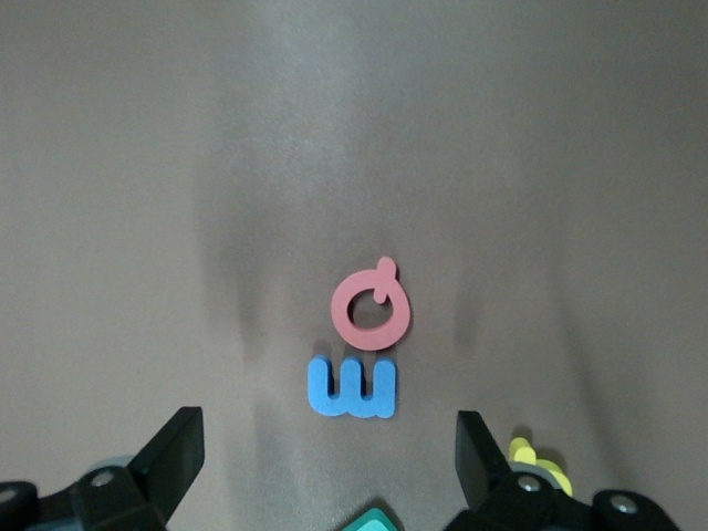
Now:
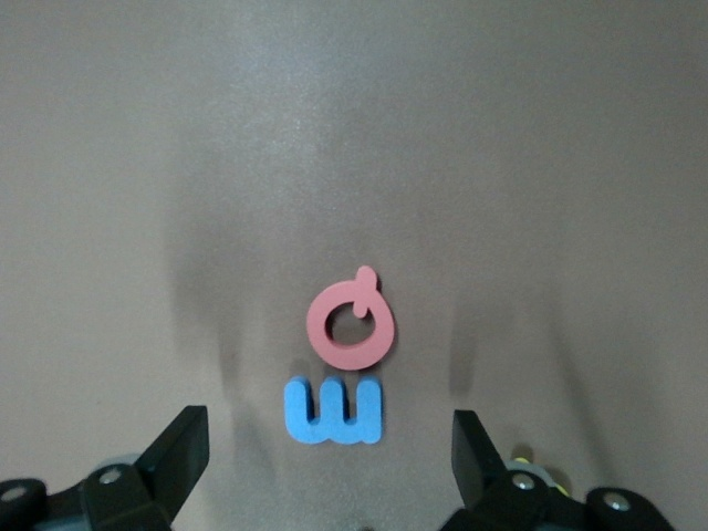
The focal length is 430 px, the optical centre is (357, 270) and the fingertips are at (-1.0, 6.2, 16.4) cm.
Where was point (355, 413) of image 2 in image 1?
[372, 390]
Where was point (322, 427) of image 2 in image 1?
[341, 402]
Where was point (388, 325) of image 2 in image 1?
[405, 311]
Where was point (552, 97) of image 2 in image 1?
[562, 109]
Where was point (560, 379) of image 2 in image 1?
[559, 367]
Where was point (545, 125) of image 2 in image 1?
[555, 134]
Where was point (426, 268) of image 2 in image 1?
[441, 261]
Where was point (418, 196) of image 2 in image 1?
[436, 195]
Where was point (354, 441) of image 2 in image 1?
[369, 416]
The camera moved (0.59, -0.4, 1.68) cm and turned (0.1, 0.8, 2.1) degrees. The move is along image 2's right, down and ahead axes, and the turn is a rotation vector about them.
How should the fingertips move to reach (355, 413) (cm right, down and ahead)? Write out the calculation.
Same point in image 1: (372, 390)
Lens distortion: small
Without the rotation = (372, 390) rotated by (-0.1, -0.8, -2.1) degrees = (370, 390)
Parallax in y = 390 - 413 = -23 px
Pixels from centre = 390 - 270 = 120 px
Depth = (focal length · move down - pixels from centre · move ahead) / parallax = (430 · (-0.4) - 120 · 1.68) / (-23) = (-172 - 201.6) / (-23) = -373.6 / (-23) = 16.2 cm
Right of the camera = (x - centre x) · depth / focal length = (355 - 357) · 16.2 / 430 = -0.1 cm
Down from the camera = (y - centre y) · depth / focal length = (413 - 270) · 16.2 / 430 = 5.4 cm
From the fingertips = (right, down, depth) - fingertips = (-0.1, 5.4, 16.2) - (-1.0, 6.2, 16.4) = (0.9, -0.8, -0.2) cm
Between the fingers? yes
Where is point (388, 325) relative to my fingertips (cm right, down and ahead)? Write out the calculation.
Same point in image 1: (405, 311)
Lens distortion: small
Without the rotation = (405, 311) rotated by (-0.1, -0.8, -2.1) degrees = (400, 310)
Parallax in y = 310 - 325 = -15 px
Pixels from centre = 310 - 270 = 40 px
Depth = (focal length · move down - pixels from centre · move ahead) / parallax = (430 · (-0.4) - 40 · 1.68) / (-15) = (-172 - 67.2) / (-15) = -239.2 / (-15) = 15.9 cm
Right of the camera = (x - centre x) · depth / focal length = (388 - 357) · 15.9 / 430 = 1.1 cm
Down from the camera = (y - centre y) · depth / focal length = (325 - 270) · 15.9 / 430 = 2.0 cm
From the fingertips = (right, down, depth) - fingertips = (1.1, 2.0, 15.9) - (-1.0, 6.2, 16.4) = (2.1, -4.2, -0.5) cm
Between the fingers? no
